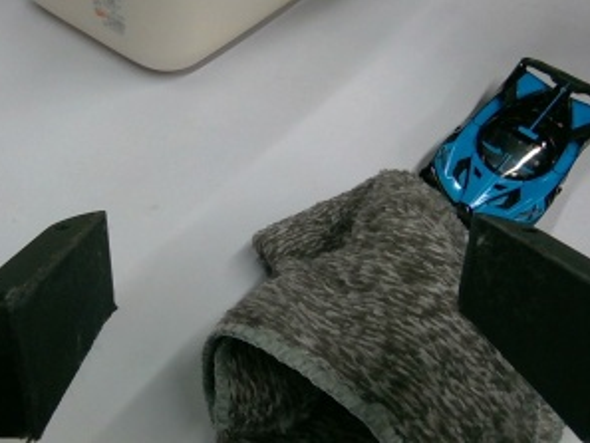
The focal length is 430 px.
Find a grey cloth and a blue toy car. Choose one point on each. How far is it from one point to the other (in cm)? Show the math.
Grey cloth: at (348, 360), depth ≈ 11.6 cm
Blue toy car: at (503, 159), depth ≈ 25.2 cm
Gap in the image plane ≈ 14.1 cm
Depth gap = 25.2 − 11.6 = 13.6 cm
Straight-line distance = √(gap in the image plane² + depth gap²) = √(14.1² + 13.6²) = 19.6 cm
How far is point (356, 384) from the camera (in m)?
0.111
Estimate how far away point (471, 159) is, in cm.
25.2
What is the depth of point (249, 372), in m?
0.138
